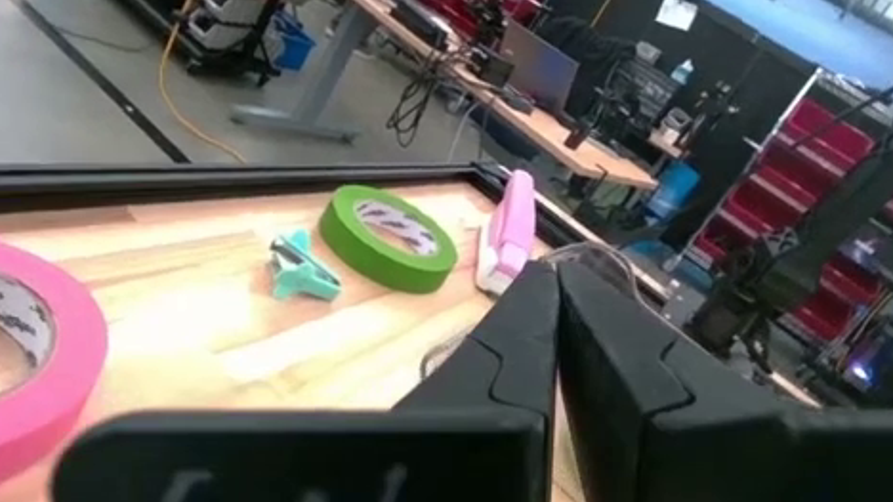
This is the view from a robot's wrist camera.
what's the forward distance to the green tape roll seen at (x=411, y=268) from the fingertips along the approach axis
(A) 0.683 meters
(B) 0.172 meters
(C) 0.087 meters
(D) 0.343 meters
(D) 0.343 meters
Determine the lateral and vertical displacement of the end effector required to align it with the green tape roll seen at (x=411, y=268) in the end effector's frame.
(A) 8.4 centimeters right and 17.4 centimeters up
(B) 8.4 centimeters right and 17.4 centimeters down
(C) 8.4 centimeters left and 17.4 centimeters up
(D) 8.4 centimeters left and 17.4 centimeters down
(D) 8.4 centimeters left and 17.4 centimeters down
